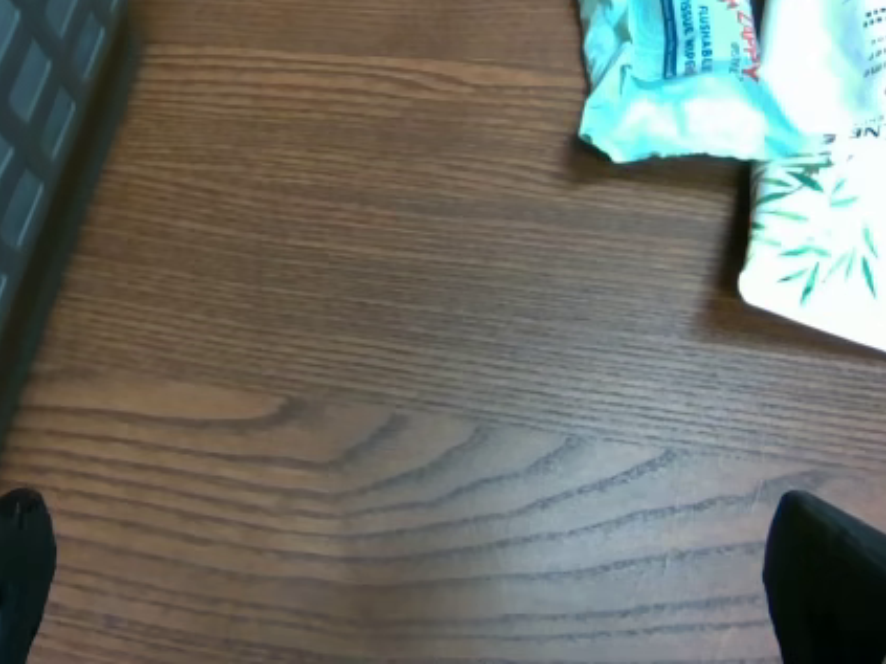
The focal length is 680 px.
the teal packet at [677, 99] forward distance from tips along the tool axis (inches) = 7.3
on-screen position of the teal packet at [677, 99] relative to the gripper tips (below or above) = above
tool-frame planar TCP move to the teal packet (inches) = right by 4.0, up by 1.0
